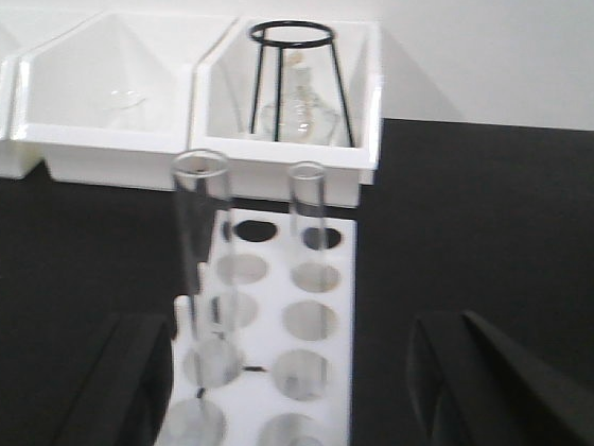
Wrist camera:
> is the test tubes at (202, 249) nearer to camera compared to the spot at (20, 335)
yes
